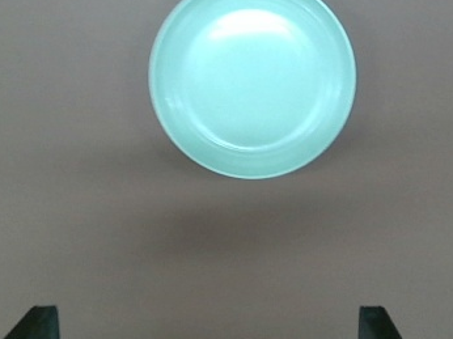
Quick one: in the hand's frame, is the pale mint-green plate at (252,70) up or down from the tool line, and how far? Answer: up: 8.7 centimeters
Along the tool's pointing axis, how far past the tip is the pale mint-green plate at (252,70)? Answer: 35.4 centimeters
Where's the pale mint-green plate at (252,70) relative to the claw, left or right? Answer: right
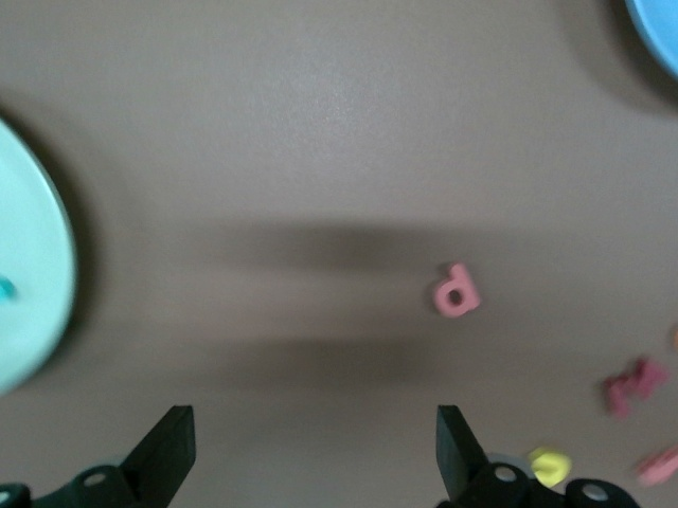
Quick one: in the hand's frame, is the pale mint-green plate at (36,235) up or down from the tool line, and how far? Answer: up: 6.9 centimeters
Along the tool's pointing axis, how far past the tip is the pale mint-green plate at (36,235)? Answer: 8.8 centimeters
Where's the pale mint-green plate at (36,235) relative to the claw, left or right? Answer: left
